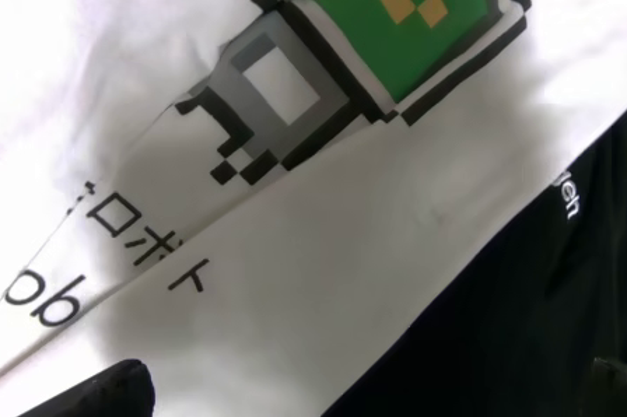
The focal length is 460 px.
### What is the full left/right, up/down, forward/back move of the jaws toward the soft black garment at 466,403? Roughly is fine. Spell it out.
four centimetres to the right, six centimetres down, five centimetres forward

